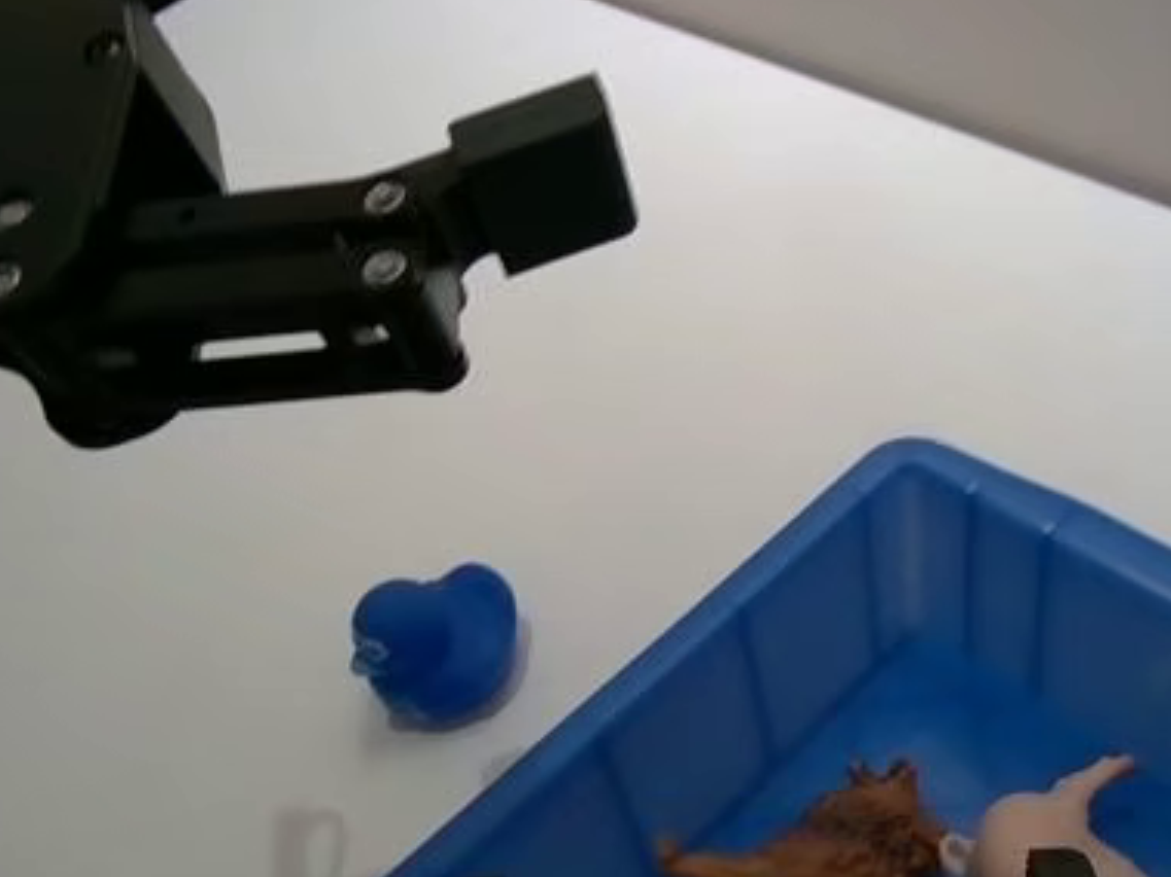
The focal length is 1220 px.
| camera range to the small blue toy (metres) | 0.351 |
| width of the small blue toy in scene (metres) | 0.048 |
